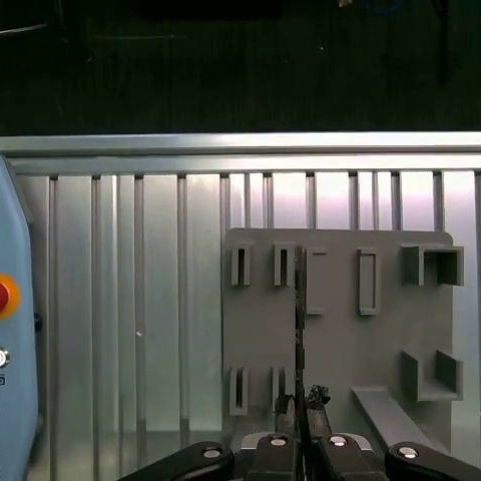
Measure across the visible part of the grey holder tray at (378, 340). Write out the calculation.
True size ~ 20.6 cm
Edge pixels: (224, 336), (451, 340)
Apparent size = sqrt((451 - 224)**2 + (340 - 336)**2) = 227 px
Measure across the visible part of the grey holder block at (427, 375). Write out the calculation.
True size ~ 5.4 cm
Edge pixels: (401, 376), (462, 374)
Apparent size = sqrt((462 - 401)**2 + (376 - 374)**2) = 61 px
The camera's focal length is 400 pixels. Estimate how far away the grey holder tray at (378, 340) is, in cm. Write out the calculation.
Depth = focal length * true size / apparent size = 400 * 20.6 / 227 = 36.3 cm
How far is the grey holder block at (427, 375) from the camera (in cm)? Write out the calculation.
Depth = focal length * true size / apparent size = 400 * 5.4 / 61 = 35.4 cm
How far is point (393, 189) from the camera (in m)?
0.372
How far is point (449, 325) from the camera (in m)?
0.358
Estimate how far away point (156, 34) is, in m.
1.193
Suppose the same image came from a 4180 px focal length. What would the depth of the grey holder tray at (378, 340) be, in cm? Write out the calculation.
Depth = focal length * true size / apparent size = 4180 * 20.6 / 227 = 379.3 cm
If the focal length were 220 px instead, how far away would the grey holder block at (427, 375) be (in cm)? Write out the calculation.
Depth = focal length * true size / apparent size = 220 * 5.4 / 61 = 19.5 cm
